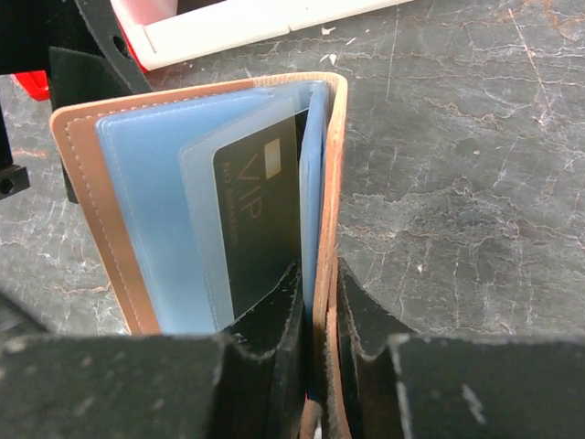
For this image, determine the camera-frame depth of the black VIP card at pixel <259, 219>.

0.125 m

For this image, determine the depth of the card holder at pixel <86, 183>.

0.121 m

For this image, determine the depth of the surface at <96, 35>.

0.137 m

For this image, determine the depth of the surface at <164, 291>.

0.138 m

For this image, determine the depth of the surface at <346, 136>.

0.258 m

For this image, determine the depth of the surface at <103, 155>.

0.118 m

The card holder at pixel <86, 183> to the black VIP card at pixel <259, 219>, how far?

0.052 m

